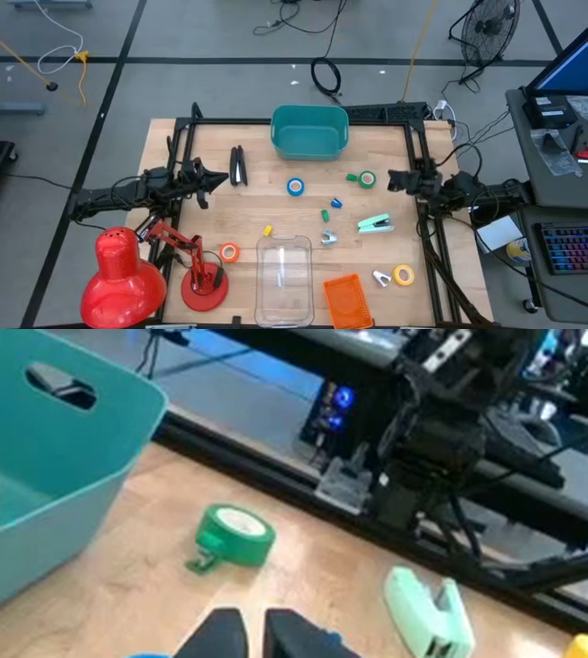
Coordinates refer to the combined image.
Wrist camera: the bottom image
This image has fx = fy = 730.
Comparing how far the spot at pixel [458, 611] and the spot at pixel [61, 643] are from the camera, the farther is the spot at pixel [458, 611].
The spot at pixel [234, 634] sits 9.5 centimeters from the camera.
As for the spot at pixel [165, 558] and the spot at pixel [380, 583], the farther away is the spot at pixel [380, 583].
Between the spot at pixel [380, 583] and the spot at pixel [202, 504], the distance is 16.9 centimeters.
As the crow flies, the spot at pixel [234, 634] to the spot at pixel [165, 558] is 43.0 centimeters.
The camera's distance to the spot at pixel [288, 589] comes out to 55.6 centimeters.
